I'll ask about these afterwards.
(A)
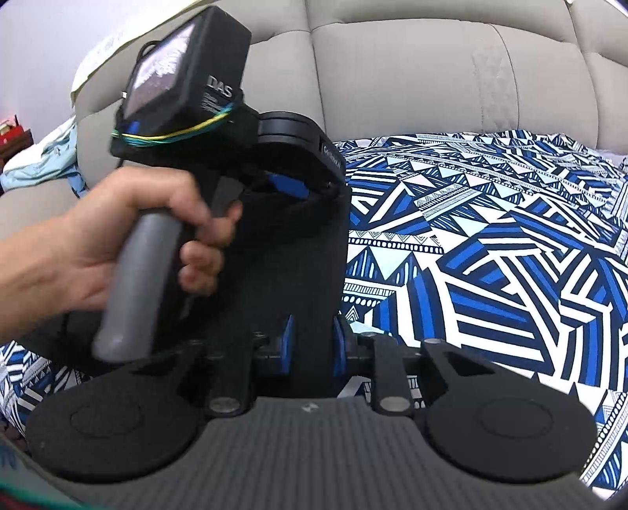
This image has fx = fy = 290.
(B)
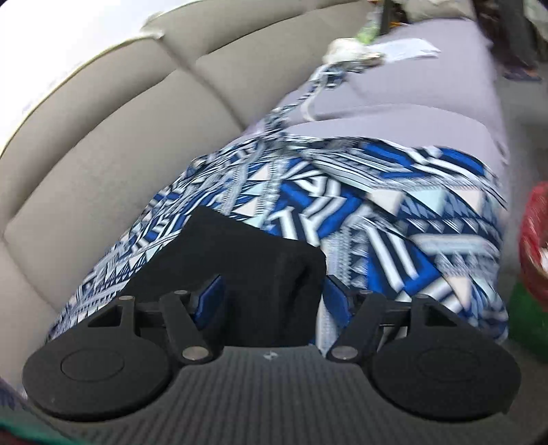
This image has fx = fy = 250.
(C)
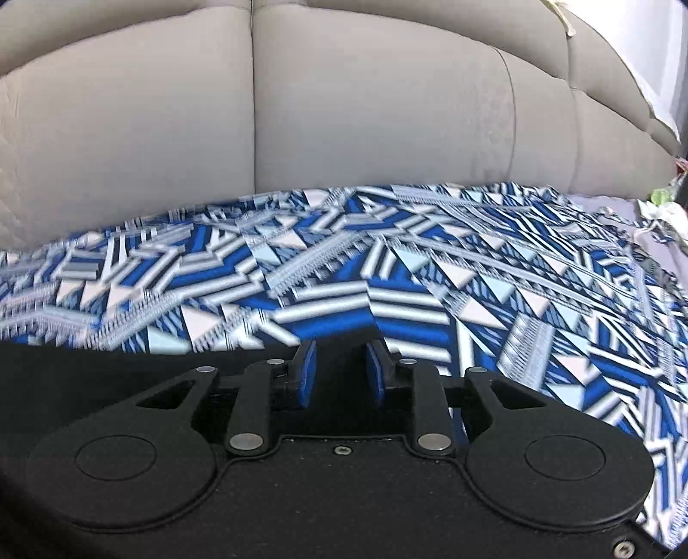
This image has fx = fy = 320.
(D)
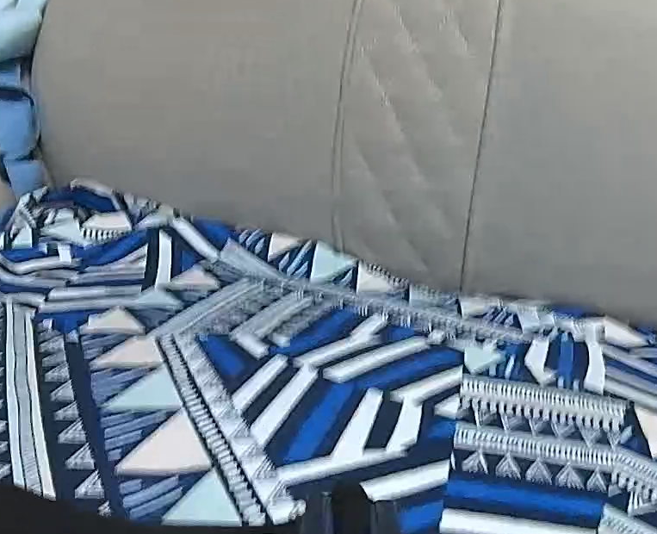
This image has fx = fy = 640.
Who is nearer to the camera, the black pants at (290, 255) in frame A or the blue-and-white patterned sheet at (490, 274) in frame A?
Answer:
The blue-and-white patterned sheet is closer.
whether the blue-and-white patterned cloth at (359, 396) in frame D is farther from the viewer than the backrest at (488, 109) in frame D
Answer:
No
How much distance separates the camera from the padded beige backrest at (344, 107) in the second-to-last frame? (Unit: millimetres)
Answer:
Depth: 352 millimetres.
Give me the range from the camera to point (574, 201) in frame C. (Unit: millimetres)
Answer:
Estimated at 530 millimetres.
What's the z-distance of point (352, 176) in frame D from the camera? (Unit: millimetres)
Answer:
387 millimetres from the camera.
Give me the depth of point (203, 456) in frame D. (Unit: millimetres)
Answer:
190 millimetres, roughly.
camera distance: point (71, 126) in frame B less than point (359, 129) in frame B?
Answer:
No
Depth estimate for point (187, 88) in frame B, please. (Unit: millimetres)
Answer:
The depth is 542 millimetres.
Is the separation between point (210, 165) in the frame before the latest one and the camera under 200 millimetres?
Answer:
No
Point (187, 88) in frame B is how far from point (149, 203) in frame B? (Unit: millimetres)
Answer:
303 millimetres or so.
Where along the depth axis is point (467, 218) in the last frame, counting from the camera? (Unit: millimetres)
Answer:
363 millimetres, roughly.
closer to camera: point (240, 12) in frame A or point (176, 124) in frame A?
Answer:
Point (176, 124) in frame A is nearer the lens.
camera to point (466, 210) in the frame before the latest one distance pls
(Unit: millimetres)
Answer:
Its depth is about 414 millimetres.
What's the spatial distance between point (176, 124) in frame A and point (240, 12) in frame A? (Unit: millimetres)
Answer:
About 560 millimetres.
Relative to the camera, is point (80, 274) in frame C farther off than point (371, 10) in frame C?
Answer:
No
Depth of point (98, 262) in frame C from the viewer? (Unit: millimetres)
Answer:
Maybe 265 millimetres.
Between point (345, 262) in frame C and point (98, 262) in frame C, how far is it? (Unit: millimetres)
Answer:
Approximately 258 millimetres.
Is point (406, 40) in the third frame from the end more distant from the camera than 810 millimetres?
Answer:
No
